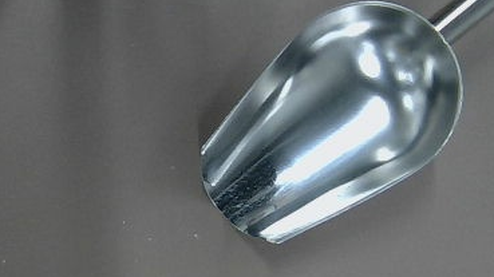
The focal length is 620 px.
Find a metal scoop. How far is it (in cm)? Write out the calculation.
Location: (340, 125)
Opposite edges: (352, 4), (456, 121)
Apparent span = sqrt((456 - 352)**2 + (121 - 4)**2) = 157 px
Real span ~ 8.1 cm
Distance = focal length * real span / apparent span = 620 * 8.1 / 157 = 32.0 cm
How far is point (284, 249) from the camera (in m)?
0.36
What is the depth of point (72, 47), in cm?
37.1
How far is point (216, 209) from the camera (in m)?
0.36
